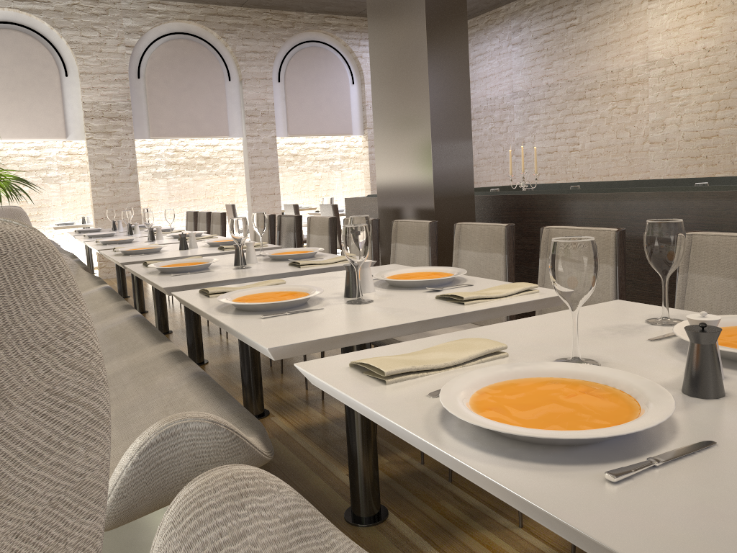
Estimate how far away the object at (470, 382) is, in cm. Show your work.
Endpoints: (440, 401), (674, 401)
Actual size ≈ 33.6 cm
Size in the image = 674 - 440 = 234 px
Focal length ≈ 640 px
Distance from the camera = focal length × actual size / size in the image = 640 × 33.6 / 234 = 91.9 cm
